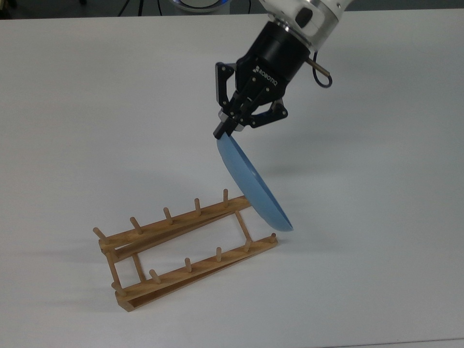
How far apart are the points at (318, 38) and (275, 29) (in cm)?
6.1
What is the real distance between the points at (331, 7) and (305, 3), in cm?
5.8
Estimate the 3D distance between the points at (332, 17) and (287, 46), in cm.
7.1
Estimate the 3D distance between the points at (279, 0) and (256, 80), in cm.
11.4
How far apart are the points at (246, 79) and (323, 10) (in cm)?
13.6
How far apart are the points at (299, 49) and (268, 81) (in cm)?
6.4
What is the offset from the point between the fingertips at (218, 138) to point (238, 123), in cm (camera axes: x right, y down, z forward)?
3.0, -2.1, -0.9
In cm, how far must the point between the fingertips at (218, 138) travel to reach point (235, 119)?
3.9
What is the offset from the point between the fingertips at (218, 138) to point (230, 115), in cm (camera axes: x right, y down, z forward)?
1.8, -3.1, -2.1
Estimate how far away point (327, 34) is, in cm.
59.7
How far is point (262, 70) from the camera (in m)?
0.611
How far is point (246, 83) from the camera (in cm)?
60.7
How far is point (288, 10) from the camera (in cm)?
52.7
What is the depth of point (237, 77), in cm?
61.1
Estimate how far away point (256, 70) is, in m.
0.610
